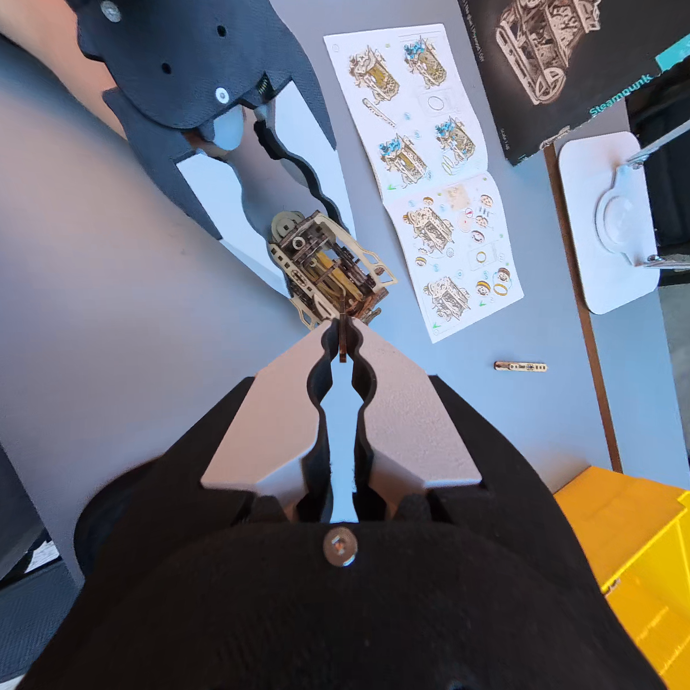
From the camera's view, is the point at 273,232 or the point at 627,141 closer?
the point at 273,232

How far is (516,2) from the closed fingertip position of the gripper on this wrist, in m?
0.360

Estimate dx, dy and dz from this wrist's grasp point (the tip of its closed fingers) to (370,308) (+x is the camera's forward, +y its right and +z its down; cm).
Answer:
(5.6, 2.0, -1.3)

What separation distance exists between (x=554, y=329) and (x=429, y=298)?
0.632 feet

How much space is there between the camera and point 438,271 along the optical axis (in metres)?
0.308

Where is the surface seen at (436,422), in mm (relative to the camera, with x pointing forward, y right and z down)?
(79, 25, 21)

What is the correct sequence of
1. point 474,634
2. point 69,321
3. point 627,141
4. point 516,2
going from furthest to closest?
1. point 627,141
2. point 516,2
3. point 69,321
4. point 474,634

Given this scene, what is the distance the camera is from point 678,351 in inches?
69.76

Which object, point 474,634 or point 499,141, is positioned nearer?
point 474,634

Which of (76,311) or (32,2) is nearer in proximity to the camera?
(32,2)

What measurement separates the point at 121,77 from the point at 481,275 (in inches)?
12.82

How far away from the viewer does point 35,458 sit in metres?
0.206

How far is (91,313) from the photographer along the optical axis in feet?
0.703

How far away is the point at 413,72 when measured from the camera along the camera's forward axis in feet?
0.965

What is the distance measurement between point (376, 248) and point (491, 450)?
0.817ft

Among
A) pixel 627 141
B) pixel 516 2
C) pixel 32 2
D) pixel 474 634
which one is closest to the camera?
pixel 474 634

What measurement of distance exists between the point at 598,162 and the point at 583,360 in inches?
10.31

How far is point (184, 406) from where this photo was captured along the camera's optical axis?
0.236 metres

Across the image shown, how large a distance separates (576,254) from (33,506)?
618 millimetres

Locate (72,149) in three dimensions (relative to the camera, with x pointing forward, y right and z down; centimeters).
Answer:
(20.8, -19.6, -14.0)

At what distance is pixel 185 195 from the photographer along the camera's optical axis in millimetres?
153

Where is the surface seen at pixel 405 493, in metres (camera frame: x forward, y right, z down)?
(0.066, 0.014, 0.034)

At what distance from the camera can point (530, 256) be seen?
0.354 metres

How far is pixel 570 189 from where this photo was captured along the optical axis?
36.8 cm

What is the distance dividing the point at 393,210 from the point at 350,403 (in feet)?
0.643

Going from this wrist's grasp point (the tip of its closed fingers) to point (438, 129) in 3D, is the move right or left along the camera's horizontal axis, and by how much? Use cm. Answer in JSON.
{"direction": "right", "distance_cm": 9.8}

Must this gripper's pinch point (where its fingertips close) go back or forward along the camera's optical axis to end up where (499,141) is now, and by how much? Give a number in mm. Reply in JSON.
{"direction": "forward", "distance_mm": 180}
